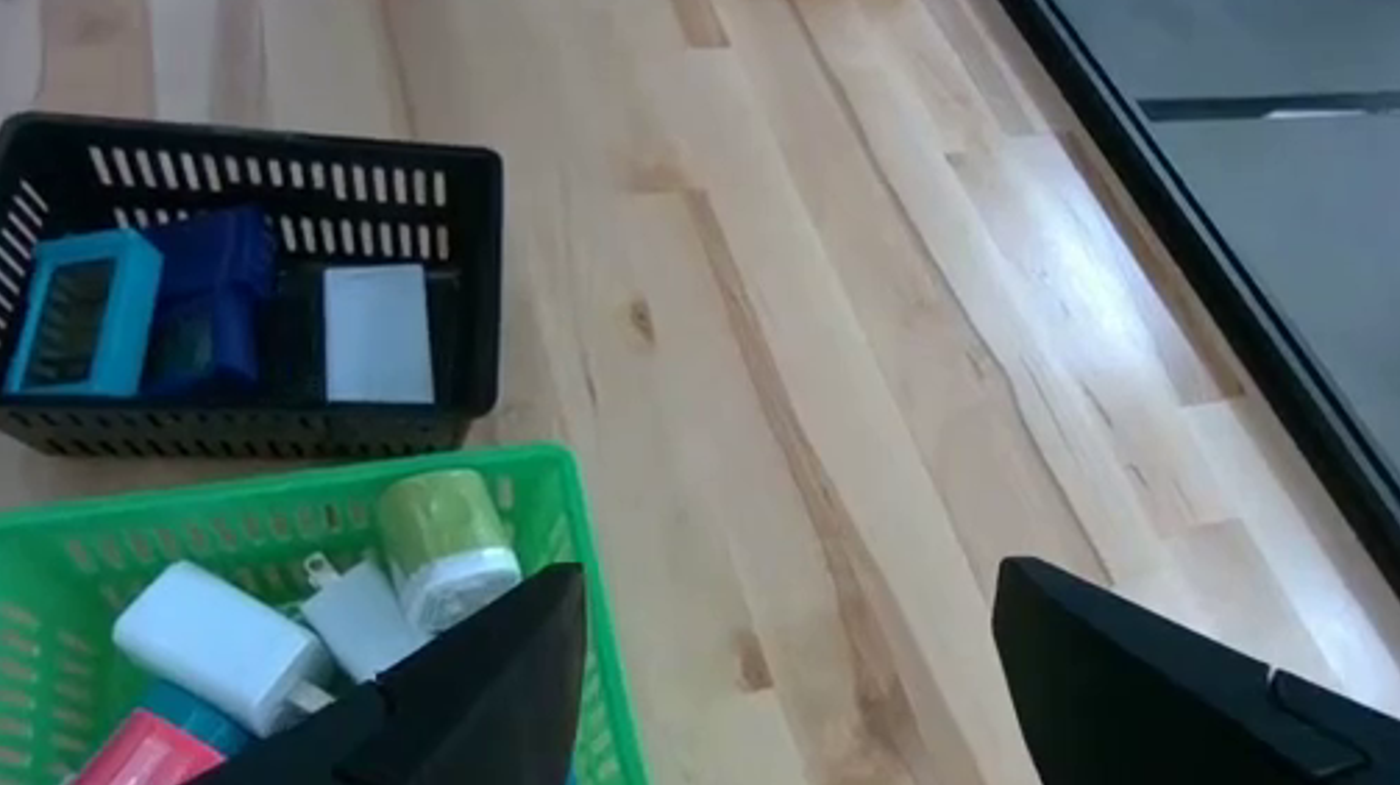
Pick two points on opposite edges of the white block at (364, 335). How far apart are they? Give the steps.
True size ≈ 3.3 cm
Edges: (327, 335), (427, 335)
Size in the image = 427 − 327 = 100 px
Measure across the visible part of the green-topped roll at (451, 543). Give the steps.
True size ≈ 3.3 cm
Edges: (388, 567), (506, 523)
Size in the image = √((506 − 388)² + (567 − 523)²) = 126 px
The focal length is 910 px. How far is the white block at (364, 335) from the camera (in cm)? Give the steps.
Distance = focal length × true size ÷ size in the image = 910 × 3.3 ÷ 100 = 30.0 cm
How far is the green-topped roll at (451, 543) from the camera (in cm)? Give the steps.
Distance = focal length × true size ÷ size in the image = 910 × 3.3 ÷ 126 = 23.8 cm
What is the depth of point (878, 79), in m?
0.478
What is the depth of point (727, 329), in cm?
37.4
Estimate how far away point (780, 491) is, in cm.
34.1
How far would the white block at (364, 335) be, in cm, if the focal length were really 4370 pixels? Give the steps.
Distance = focal length × true size ÷ size in the image = 4370 × 3.3 ÷ 100 = 144.2 cm
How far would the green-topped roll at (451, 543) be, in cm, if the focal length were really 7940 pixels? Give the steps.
Distance = focal length × true size ÷ size in the image = 7940 × 3.3 ÷ 126 = 208.0 cm
